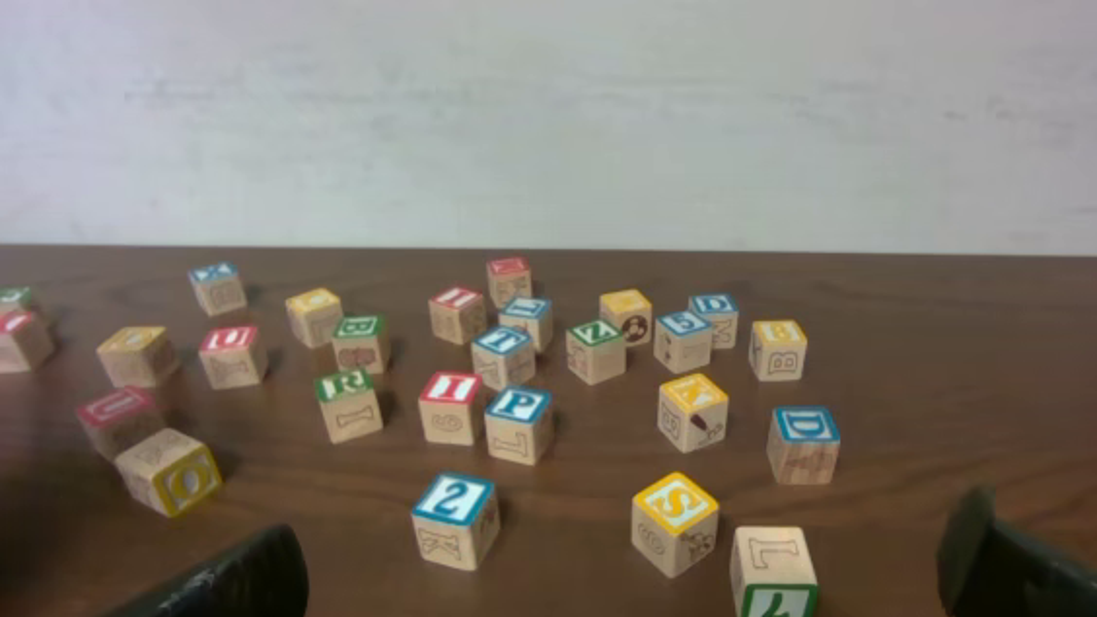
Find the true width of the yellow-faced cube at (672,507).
4 cm
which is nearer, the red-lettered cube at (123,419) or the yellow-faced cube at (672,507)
the yellow-faced cube
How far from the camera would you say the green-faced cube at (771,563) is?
26 cm
